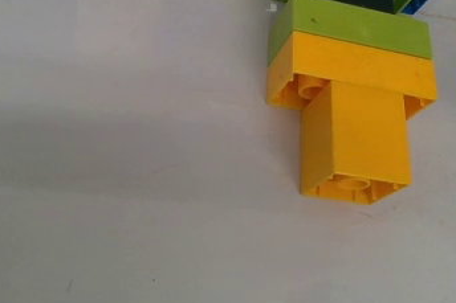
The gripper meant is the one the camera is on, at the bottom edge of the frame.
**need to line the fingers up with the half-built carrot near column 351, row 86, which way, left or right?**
Right

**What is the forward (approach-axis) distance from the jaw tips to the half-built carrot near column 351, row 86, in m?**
0.11 metres

